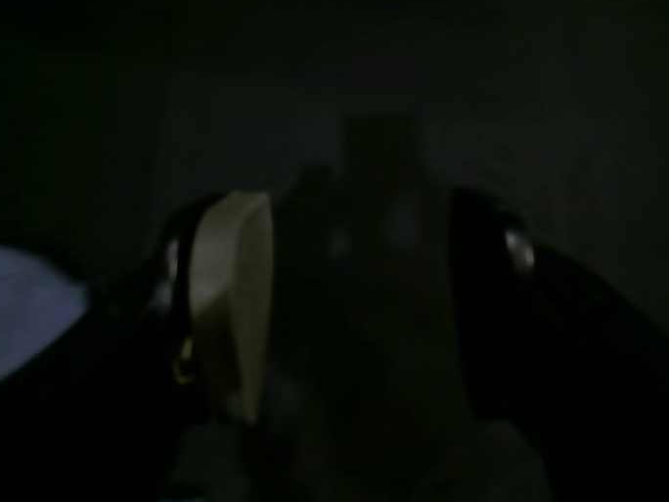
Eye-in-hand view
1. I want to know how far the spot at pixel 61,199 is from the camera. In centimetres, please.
Close to 23.7 centimetres.
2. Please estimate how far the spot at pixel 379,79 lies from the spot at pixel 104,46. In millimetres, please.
roughly 131 millimetres
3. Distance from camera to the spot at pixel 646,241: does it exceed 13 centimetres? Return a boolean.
True
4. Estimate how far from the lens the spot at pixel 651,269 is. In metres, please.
I'd say 0.254 metres.
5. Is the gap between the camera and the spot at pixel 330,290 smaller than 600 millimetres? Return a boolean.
True
